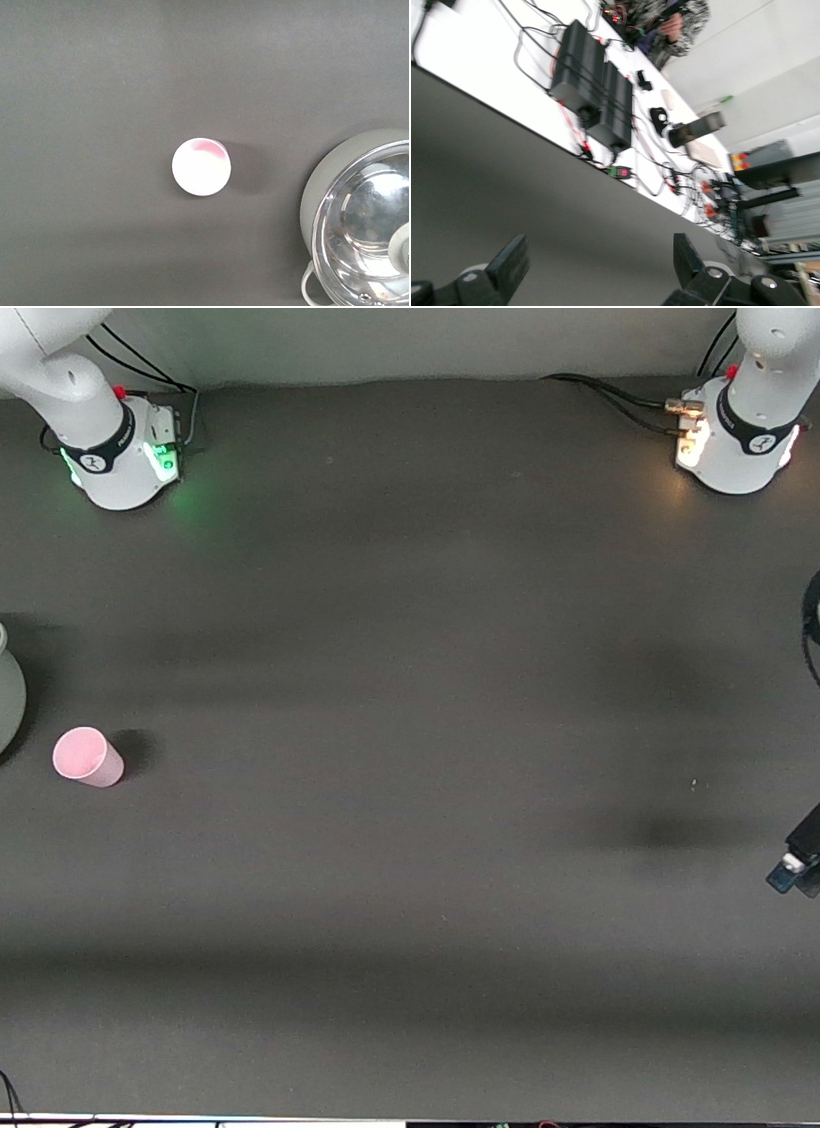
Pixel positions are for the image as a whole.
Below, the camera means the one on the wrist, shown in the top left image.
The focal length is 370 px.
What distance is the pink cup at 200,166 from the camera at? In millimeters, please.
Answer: I'd estimate 481 millimeters.
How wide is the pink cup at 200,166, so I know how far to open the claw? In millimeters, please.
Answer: Just about 78 millimeters.
